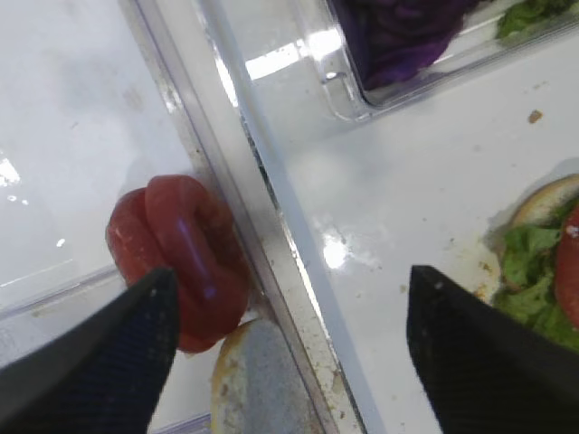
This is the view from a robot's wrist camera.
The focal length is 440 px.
Compute the lateral displacement of the tomato slice at (562,280) from the center of the fingertips. In mm, please.
The side offset from the fingertips to the tomato slice at (562,280) works out to 129 mm to the right.
How far past the fingertips, in the pointing direction, is the tomato slice at (562,280) in mm?
The tomato slice at (562,280) lies ahead of the gripper tips, along the gripper axis, by 79 mm.
